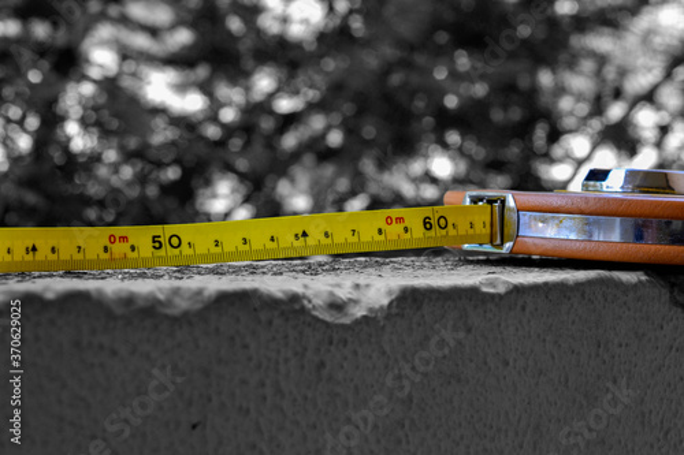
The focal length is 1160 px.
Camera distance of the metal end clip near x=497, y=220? 41.9 cm
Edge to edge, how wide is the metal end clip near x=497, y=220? 2.2 cm
